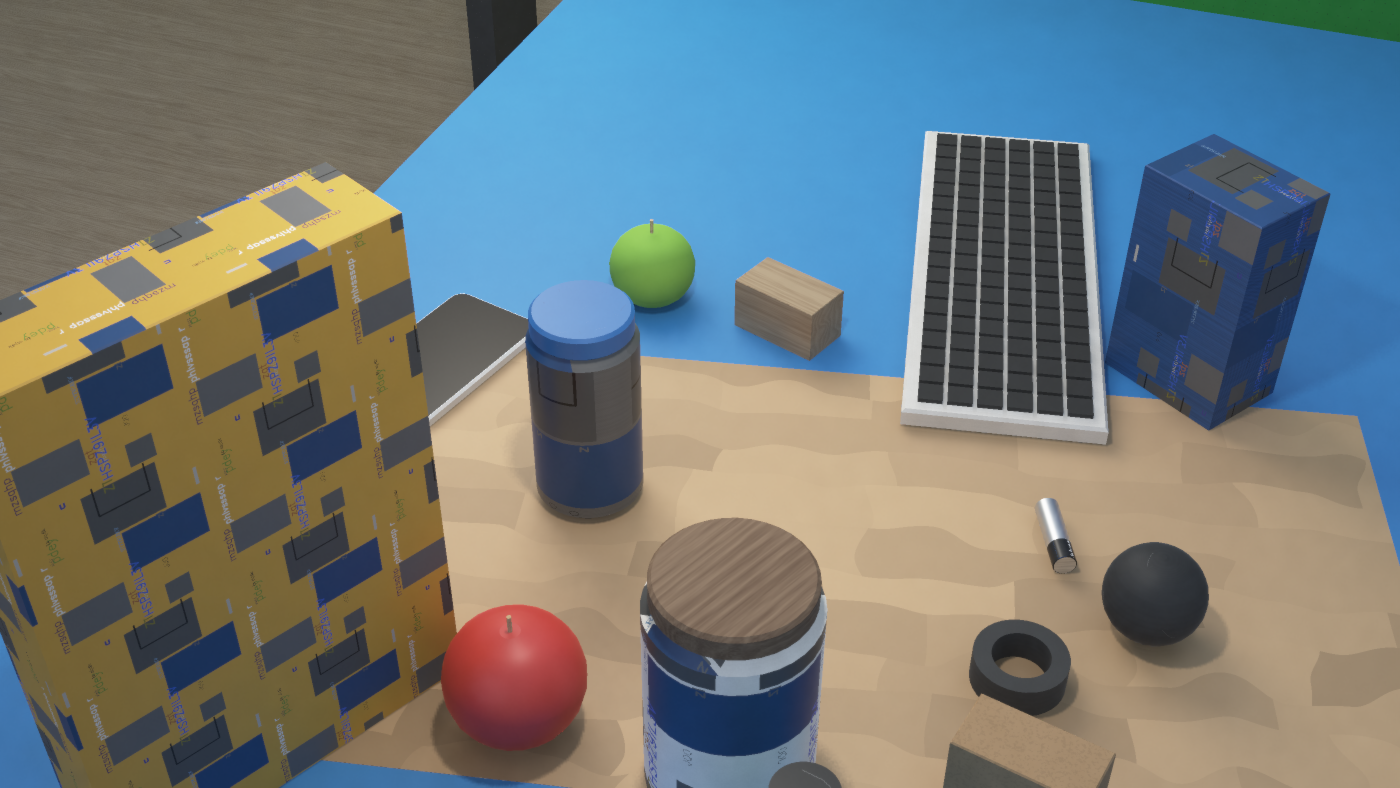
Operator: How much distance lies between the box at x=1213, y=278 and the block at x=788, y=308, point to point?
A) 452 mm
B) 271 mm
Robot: B) 271 mm
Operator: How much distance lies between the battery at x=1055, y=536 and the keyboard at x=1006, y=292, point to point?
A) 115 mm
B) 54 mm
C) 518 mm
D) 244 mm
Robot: D) 244 mm
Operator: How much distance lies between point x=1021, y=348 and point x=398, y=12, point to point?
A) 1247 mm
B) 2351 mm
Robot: B) 2351 mm
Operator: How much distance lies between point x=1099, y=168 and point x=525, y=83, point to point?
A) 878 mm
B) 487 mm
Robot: B) 487 mm
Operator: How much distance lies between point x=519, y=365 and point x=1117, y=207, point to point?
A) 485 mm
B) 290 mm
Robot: A) 485 mm
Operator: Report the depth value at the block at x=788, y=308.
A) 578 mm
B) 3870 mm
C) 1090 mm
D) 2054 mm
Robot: C) 1090 mm
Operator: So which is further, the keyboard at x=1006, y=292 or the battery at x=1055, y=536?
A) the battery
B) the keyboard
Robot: B) the keyboard
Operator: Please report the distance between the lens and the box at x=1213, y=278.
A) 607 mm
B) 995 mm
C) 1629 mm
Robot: B) 995 mm
